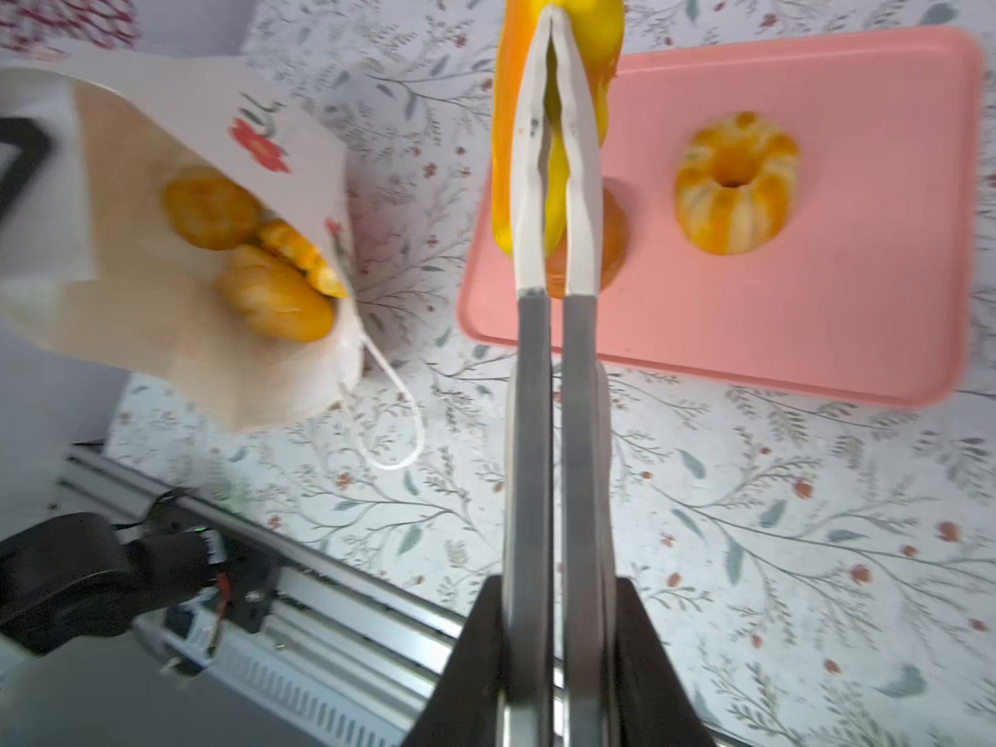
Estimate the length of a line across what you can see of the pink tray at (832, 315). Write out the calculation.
True size ≈ 27.0 cm
Opposite edges: (774, 388), (798, 39)
Size in pixels = √((798 - 774)² + (388 - 39)²) = 350 px
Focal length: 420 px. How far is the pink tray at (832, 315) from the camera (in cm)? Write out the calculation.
Distance from the camera = focal length · true size / size in pixels = 420 · 27.0 / 350 = 32.4 cm
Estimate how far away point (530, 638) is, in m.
0.070
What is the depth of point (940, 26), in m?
0.316
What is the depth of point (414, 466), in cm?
38.8
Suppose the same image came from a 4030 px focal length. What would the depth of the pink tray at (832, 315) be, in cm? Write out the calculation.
Distance from the camera = focal length · true size / size in pixels = 4030 · 27.0 / 350 = 310.9 cm
